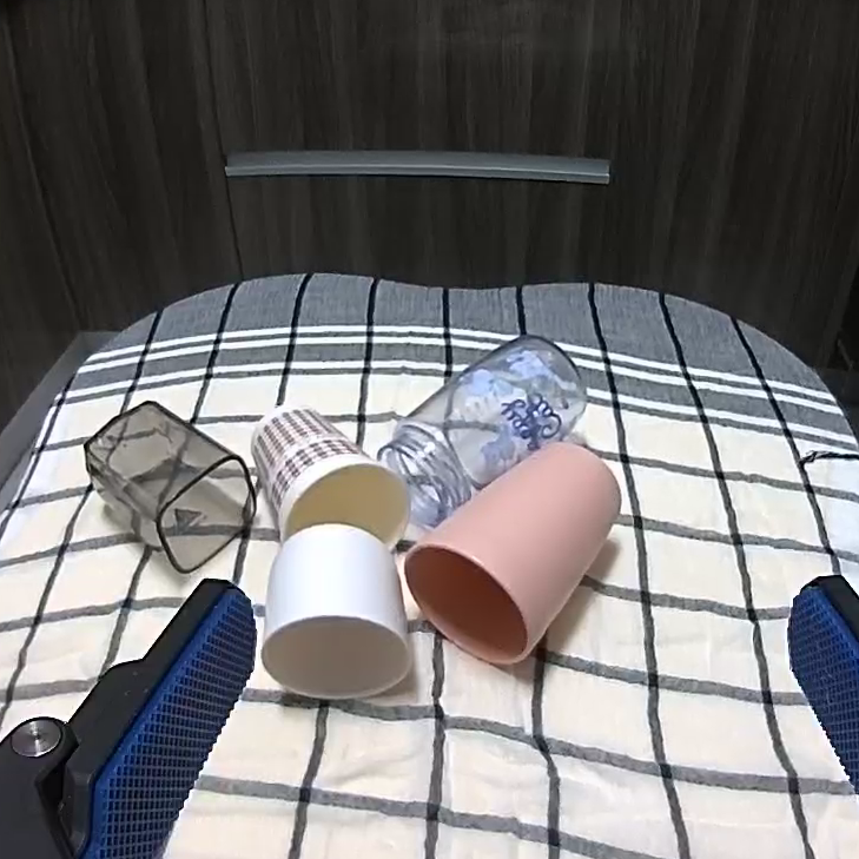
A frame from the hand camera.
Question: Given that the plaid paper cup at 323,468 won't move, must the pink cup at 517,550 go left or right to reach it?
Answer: left

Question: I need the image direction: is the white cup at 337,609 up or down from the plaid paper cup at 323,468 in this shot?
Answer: down

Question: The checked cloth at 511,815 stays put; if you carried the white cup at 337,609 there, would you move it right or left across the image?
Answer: right

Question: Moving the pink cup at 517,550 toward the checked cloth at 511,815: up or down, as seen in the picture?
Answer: down

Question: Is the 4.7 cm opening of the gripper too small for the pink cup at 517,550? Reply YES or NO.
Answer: YES

